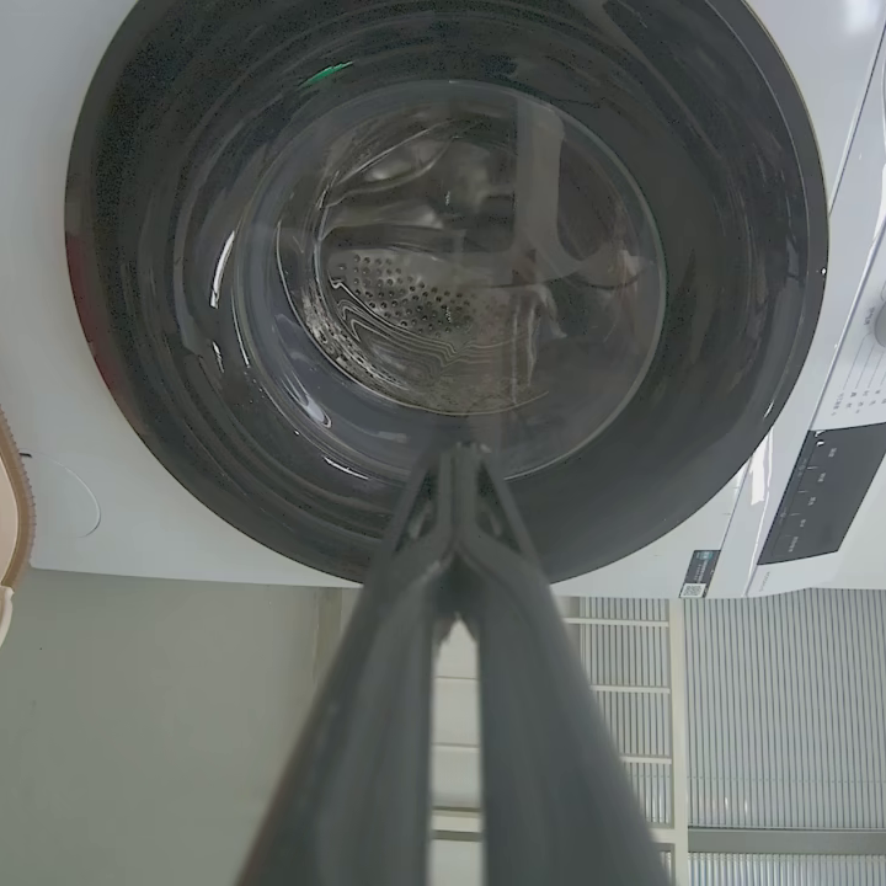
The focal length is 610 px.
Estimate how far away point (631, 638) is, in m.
1.78
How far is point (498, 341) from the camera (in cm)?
49.5
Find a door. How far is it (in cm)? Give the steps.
Position in the image: (174, 246)
Endpoints: (73, 291), (821, 291)
Apparent size = 821 - 73 = 748 px
Physical size ≈ 48.3 cm
Depth = focal length * physical size / apparent size = 610 * 48.3 / 748 = 39.4 cm
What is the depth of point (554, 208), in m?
0.42
